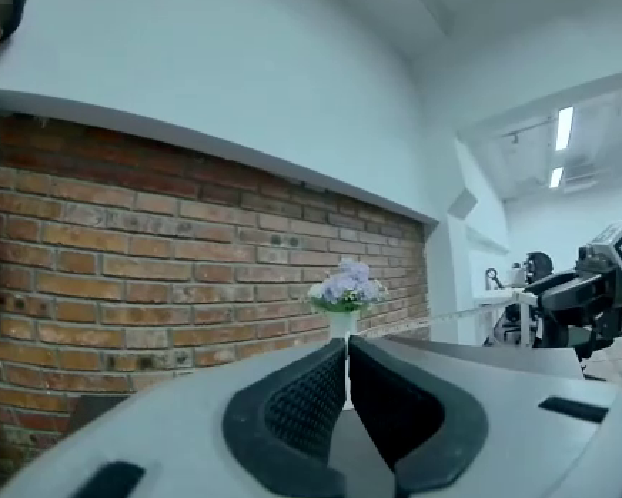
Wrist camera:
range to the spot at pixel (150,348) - 47.6 cm
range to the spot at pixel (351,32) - 98.9 cm
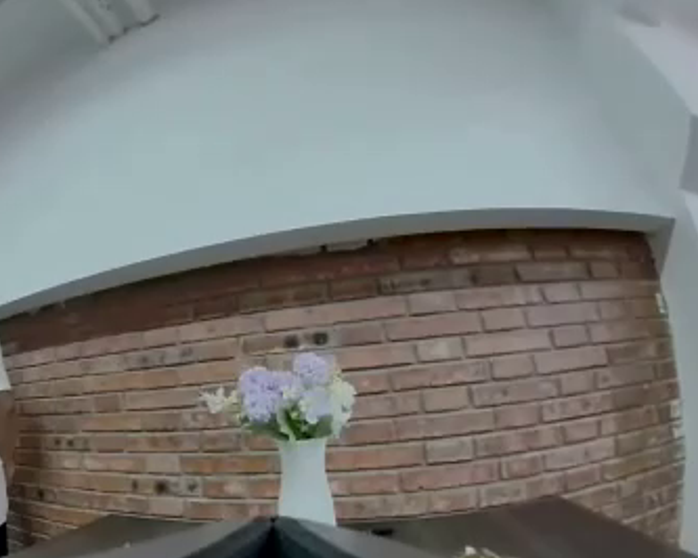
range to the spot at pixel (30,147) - 90.1 cm
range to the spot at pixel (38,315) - 78.1 cm
